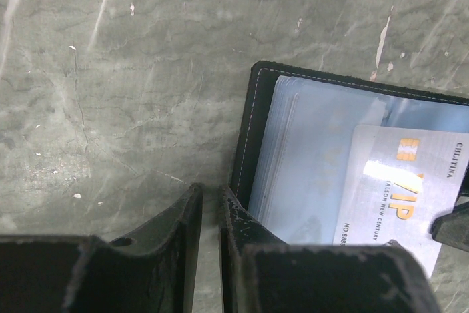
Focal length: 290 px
Q1. Is the white credit card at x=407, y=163 on the left or right of the gripper as seen in the photo?
A1. right

Q2. Along the gripper's pointing direction, would the white credit card lie beyond a 30 millimetres advance? Answer yes or no.
A2. no

